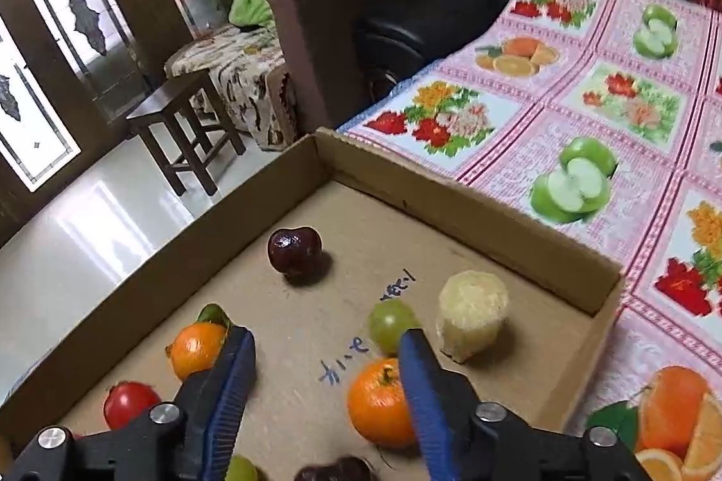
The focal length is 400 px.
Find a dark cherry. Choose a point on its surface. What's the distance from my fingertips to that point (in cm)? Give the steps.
Where the fingertips would meet: pixel (326, 344), depth ~ 12.9 cm
Dark cherry: pixel (294, 248), depth ~ 20.9 cm
Forward = object depth - fingertip depth = 20.9 - 12.9 = 8.0 cm
Right of the fingertips ~ -1.7 cm
Down from the fingertips ~ -3.0 cm
Total distance = sqrt(forward**2 + right**2 + down**2) = sqrt(8.0**2 + (-1.7)**2 + (-3.0)**2) = 8.7 cm
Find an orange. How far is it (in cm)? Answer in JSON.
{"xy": [378, 411], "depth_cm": 13.4}
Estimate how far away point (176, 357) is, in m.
0.170
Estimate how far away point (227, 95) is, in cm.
183.0
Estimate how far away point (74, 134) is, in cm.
241.8
